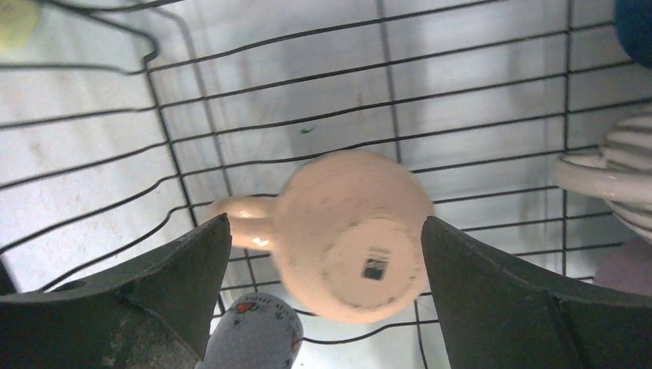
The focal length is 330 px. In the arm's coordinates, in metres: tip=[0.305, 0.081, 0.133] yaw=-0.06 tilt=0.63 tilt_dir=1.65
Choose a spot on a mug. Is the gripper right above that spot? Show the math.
Mug: pixel (338, 227)
Going straight down, the gripper lands at: (329, 206)
Error right in the picture ≈ 0.005 m
Error up in the picture ≈ -0.010 m
Picture right, in the arm's axes = (cos(yaw), sin(yaw)) = (cos(-0.06), sin(-0.06)) = (0.998, -0.060)
Picture up, in the arm's axes = (-sin(yaw), cos(yaw)) = (0.060, 0.998)
Move = error right × picture right + error up × picture up = 0.005 × (0.998, -0.060) + (-0.010) × (0.060, 0.998) = (0.004, -0.010) m
New position = tip + move = (0.305, 0.081) + (0.004, -0.010) = (0.309, 0.071) m
Length of the move = √(0.004² + (-0.010)²) = 0.011 m
Lined up (within 0.02 m)? 0.011 < 0.02, so yes
